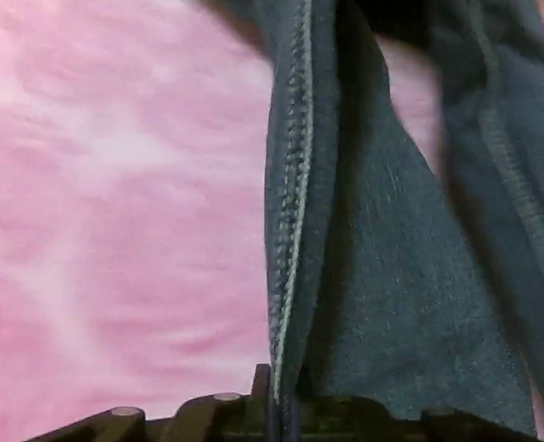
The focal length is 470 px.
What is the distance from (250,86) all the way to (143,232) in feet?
0.34

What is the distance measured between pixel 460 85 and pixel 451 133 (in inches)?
1.25

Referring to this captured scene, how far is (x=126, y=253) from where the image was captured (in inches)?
9.22

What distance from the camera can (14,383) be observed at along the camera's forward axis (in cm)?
21.2

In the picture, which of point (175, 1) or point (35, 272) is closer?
point (35, 272)

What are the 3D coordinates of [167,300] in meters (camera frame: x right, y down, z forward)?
(-0.052, 0.038, 0.224)

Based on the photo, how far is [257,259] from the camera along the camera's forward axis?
22.8 centimetres

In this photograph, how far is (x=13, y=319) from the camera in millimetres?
225

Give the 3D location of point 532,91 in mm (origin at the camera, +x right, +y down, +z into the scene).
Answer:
(151, -80, 239)

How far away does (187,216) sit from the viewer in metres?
0.24

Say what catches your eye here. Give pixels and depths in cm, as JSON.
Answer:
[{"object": "pink fuzzy blanket", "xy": [11, 177], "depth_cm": 25.7}]

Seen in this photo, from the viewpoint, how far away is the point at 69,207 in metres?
0.25

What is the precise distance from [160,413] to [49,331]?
0.07m

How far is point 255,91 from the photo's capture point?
0.27 m

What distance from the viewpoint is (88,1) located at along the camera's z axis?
0.31 m

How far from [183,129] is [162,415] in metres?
0.15

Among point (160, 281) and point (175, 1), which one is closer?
point (160, 281)
